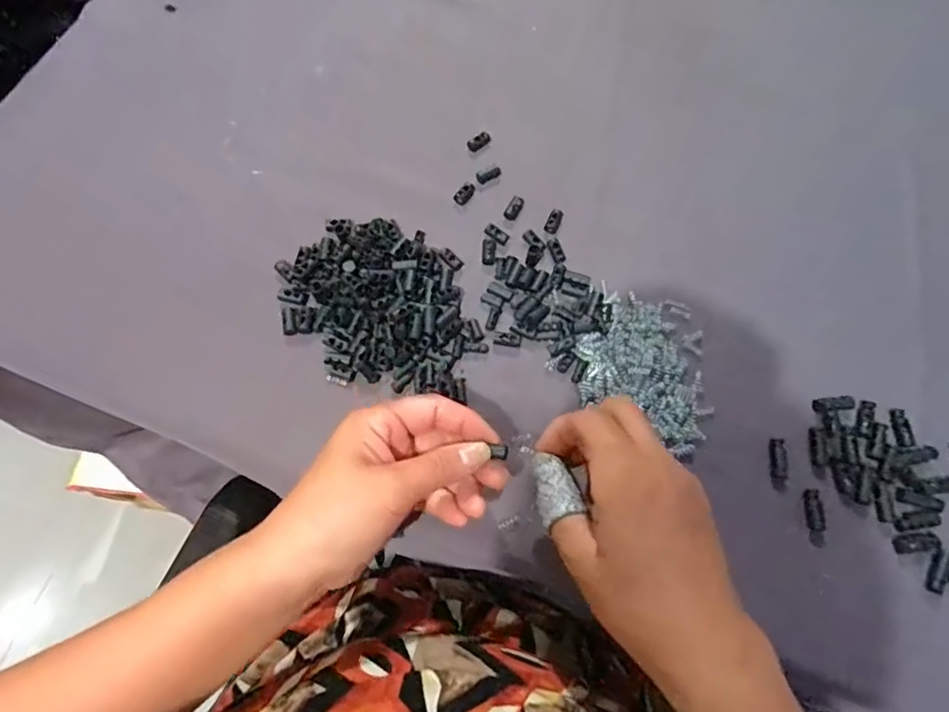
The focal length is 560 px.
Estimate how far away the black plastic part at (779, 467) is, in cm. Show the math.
Endpoints: (777, 438), (779, 491)
True size ≈ 3.4 cm
Apparent size = sqrt((779 - 777)^2 + (491 - 438)^2) = 53 px
Distance = focal length * true size / apparent size = 560 * 3.4 / 53 = 35.9 cm
